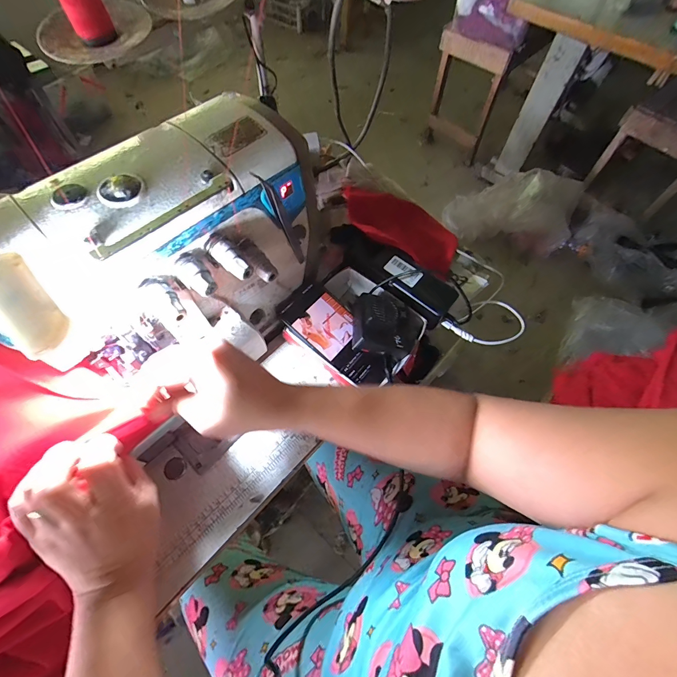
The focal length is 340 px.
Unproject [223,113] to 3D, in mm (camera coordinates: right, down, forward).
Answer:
(-108, -210, 317)

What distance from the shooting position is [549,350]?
1.386 metres

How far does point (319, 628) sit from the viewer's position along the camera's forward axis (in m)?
0.428

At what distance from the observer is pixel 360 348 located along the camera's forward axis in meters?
0.434

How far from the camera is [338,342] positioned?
17.77 inches

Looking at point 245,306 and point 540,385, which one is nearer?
point 245,306

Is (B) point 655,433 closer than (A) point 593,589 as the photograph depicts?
No

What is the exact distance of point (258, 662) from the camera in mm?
406

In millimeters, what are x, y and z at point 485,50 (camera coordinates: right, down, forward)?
(632, -1236, 1454)

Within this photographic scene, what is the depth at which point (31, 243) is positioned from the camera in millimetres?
236

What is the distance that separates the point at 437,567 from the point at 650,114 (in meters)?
1.719

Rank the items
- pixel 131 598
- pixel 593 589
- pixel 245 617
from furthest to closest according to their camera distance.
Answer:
1. pixel 245 617
2. pixel 131 598
3. pixel 593 589

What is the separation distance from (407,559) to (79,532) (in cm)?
29.8

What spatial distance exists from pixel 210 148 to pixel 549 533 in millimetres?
387

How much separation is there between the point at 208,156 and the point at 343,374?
27.4cm

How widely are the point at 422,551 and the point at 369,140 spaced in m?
2.310

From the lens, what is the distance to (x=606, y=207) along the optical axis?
1442mm

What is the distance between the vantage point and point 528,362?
1401mm

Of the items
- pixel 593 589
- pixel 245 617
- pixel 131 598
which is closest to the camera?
pixel 593 589

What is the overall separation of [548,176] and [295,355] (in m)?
1.435

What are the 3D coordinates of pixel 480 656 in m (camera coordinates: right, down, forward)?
(0.083, 0.187, 0.199)

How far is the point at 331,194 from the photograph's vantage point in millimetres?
571

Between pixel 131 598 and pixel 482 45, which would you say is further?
pixel 482 45
